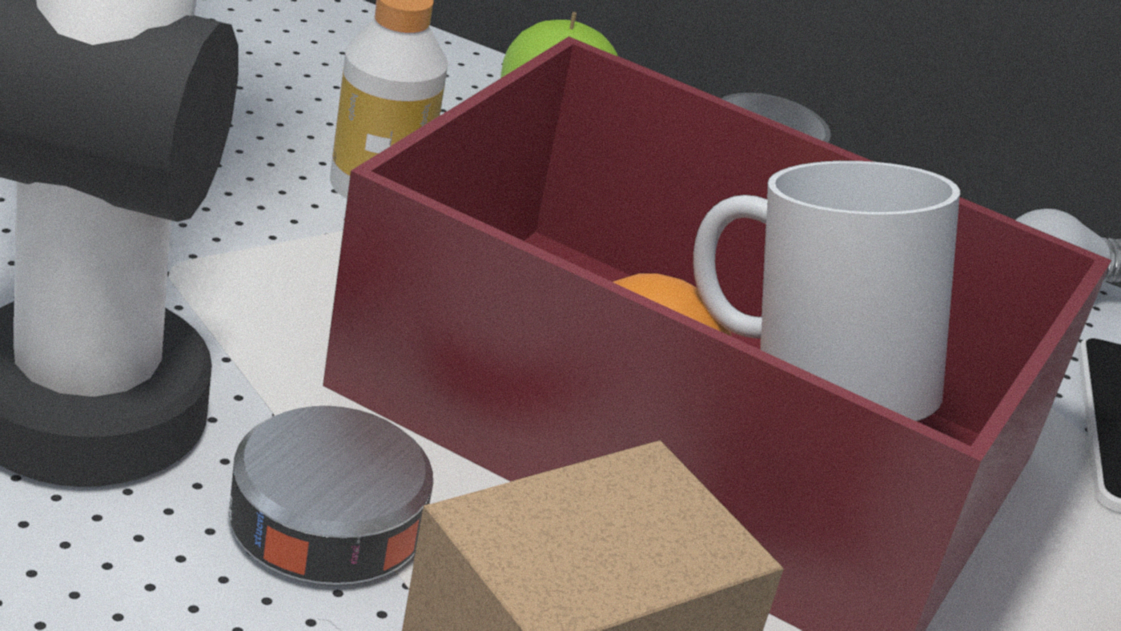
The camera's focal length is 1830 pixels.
<question>Find how much deeper the spot at <795, 106> is than the can @ <329, 494> in this image. Measure in centimetres. Round it.</question>
<answer>29 centimetres.</answer>
<question>Find how much deeper the bottle @ <387, 85> is than the mug @ <849, 276> in this image. Measure in centimetres. Round it.</question>
<answer>21 centimetres.</answer>
<question>Find how much deeper the spot at <556, 163> is than the spot at <151, 187> in this image. Measure in centimetres. Round it.</question>
<answer>28 centimetres.</answer>
<question>Find how much deeper the spot at <1094, 463> is than the spot at <463, 603> in this image. Measure in centimetres. Round it.</question>
<answer>26 centimetres.</answer>
